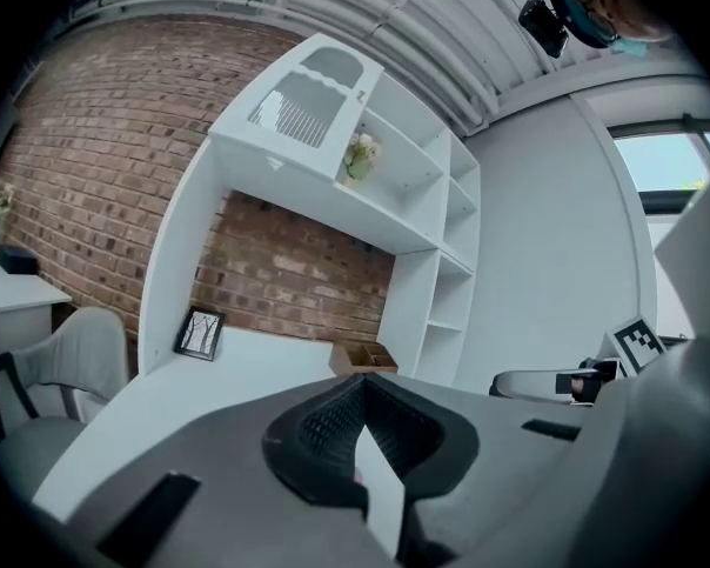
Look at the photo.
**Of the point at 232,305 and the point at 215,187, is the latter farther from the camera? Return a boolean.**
false

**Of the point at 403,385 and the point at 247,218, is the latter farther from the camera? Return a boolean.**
true

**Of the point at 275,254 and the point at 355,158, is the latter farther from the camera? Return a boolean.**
false

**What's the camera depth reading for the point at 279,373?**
54.4 cm

